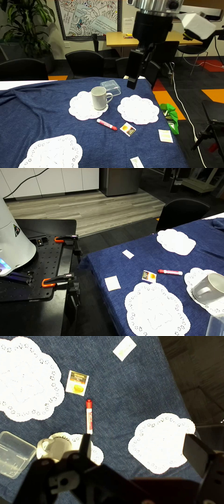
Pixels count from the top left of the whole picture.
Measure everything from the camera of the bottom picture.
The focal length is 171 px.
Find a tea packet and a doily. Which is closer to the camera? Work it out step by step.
Tea packet: pixel (77, 383), depth ≈ 51.0 cm
Doily: pixel (97, 454), depth ≈ 63.2 cm
Comparison: 51.0 < 63.2
Answer: tea packet
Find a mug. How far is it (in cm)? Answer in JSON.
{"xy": [59, 448], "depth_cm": 52.8}
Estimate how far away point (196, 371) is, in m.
1.320
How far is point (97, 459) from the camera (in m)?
0.642
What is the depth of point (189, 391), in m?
1.386
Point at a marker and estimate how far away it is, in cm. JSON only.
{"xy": [89, 417], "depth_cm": 55.1}
